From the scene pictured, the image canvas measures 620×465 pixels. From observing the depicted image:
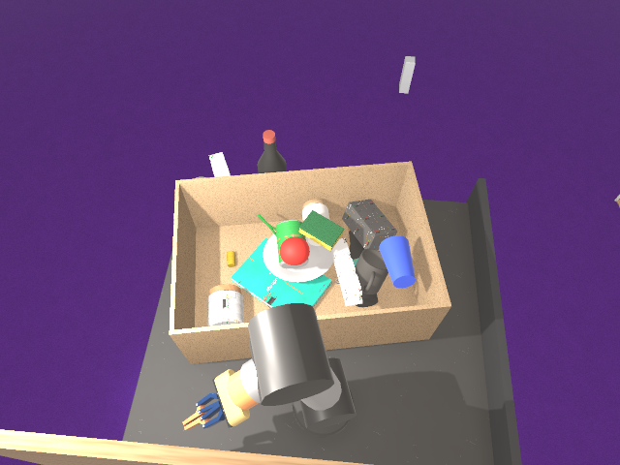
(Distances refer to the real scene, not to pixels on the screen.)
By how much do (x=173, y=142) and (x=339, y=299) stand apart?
1.481m

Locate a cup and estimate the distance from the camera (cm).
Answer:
(398, 261), 110.4 cm

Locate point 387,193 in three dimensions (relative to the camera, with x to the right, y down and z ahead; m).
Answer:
(0.213, -0.109, 1.338)

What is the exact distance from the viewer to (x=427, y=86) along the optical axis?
8.571 feet

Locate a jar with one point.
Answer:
[225,305]

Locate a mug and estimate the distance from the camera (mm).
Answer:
[370,273], 1150 mm

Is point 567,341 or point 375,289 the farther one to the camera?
point 567,341

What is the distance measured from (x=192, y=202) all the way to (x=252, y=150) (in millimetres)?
1141

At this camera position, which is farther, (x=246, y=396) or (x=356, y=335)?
(x=356, y=335)

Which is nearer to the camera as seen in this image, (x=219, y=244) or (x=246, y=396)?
(x=246, y=396)

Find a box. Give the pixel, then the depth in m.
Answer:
[367, 223], 1.261 m

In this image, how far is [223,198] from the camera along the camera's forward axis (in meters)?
1.274

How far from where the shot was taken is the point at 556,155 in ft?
7.790

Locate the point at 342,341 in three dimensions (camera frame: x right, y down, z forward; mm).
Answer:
(78, 263, 1165)

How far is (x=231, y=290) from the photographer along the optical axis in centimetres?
120.1

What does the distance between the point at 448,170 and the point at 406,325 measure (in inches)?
54.36

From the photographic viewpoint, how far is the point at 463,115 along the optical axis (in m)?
2.505

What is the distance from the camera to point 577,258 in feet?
6.829

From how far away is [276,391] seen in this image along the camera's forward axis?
0.669 meters

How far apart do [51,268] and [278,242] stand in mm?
1296

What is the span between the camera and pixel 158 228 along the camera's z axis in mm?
2138
